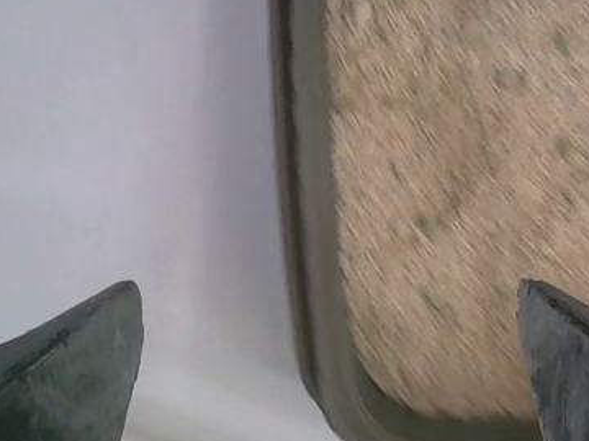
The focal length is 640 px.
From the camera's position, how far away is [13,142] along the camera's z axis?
0.392 metres

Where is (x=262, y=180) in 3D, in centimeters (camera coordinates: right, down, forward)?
(-1.7, -2.2, 35.7)

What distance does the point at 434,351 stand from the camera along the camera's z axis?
32.5 centimetres

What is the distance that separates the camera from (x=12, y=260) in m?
0.402

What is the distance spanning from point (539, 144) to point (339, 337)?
134mm

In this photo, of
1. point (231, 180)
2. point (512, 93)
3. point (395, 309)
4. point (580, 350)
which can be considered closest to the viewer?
point (580, 350)

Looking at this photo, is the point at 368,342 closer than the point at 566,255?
No

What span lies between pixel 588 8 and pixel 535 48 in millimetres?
29

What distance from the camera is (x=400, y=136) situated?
0.320 meters

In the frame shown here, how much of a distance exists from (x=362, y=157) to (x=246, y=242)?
86mm

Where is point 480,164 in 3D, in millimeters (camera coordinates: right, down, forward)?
(92, -28, 309)

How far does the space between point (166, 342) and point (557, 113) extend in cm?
25.2

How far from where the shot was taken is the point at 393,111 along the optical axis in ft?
1.047

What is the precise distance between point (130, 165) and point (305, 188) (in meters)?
0.116

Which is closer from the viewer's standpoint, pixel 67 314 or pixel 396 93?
pixel 67 314

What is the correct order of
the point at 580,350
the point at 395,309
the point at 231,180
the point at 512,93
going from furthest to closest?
the point at 231,180, the point at 395,309, the point at 512,93, the point at 580,350

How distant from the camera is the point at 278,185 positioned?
0.321 m

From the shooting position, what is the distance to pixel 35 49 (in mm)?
381

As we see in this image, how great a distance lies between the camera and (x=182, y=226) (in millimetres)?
372

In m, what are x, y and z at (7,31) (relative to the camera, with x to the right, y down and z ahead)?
(-0.168, -0.111, 0.384)

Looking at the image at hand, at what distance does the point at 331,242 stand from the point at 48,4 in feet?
0.712

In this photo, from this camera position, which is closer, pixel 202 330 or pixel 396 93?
pixel 396 93

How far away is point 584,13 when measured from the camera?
0.286 m
